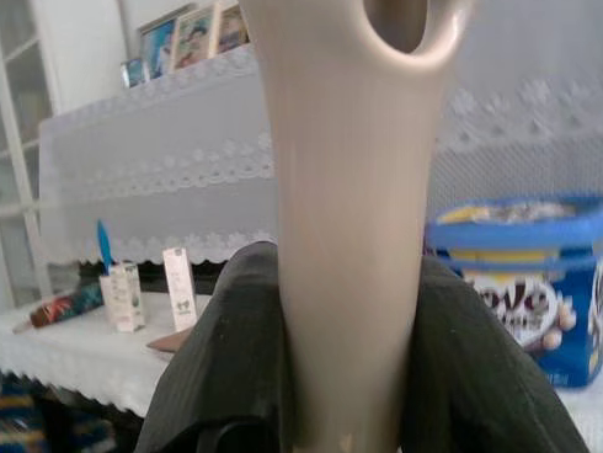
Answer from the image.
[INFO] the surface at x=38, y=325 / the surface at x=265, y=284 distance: 106.1 centimeters
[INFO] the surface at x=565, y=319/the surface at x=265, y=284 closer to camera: The surface at x=265, y=284
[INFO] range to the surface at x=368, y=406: 7.1 centimeters
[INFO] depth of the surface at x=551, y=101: 57.6 centimeters
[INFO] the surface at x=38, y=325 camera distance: 98.1 centimeters
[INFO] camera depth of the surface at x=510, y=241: 46.6 centimeters
